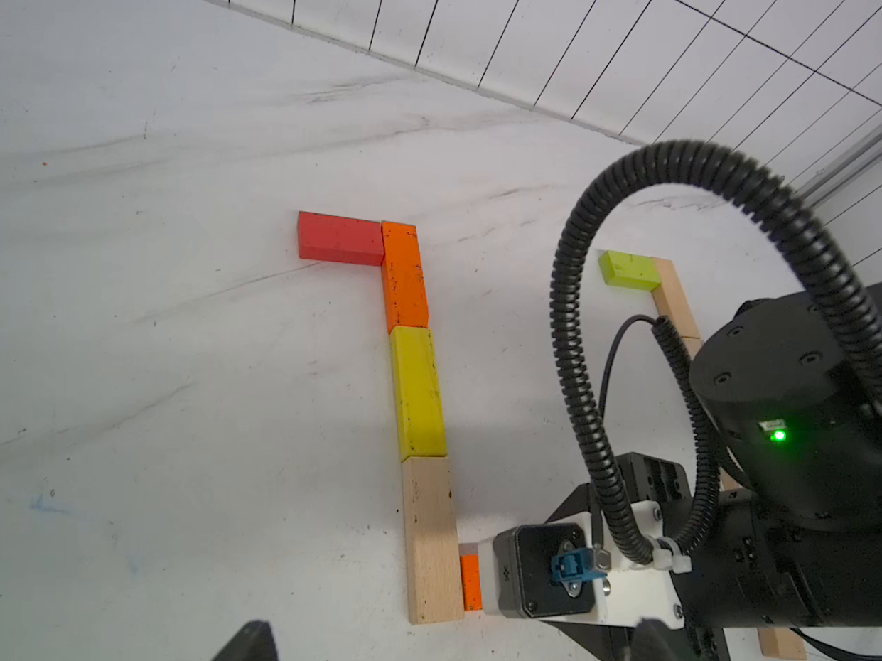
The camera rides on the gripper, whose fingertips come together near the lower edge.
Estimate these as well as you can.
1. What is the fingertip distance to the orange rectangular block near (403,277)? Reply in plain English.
The orange rectangular block near (403,277) is located 28.3 cm from the end effector's fingertips.
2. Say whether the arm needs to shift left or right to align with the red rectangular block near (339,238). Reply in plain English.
Horizontally, the red rectangular block near (339,238) is offset from the gripper to the left.
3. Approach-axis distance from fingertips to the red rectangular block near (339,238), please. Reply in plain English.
The approach-axis offset between the TCP and the red rectangular block near (339,238) is 28.7 cm.
